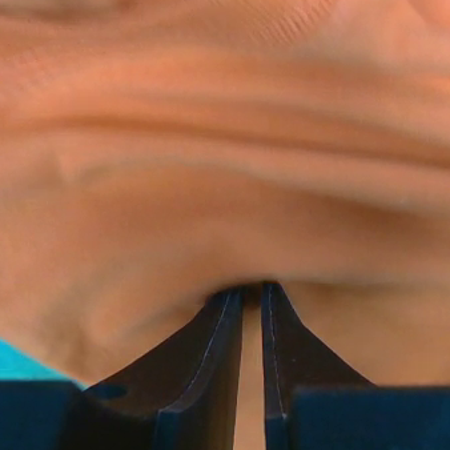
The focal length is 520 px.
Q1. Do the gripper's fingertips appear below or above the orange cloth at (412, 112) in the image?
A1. below

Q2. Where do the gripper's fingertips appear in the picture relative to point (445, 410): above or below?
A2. above

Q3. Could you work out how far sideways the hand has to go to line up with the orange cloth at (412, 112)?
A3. 4.1 cm right

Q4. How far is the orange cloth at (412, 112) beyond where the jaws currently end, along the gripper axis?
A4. roughly 2.3 cm

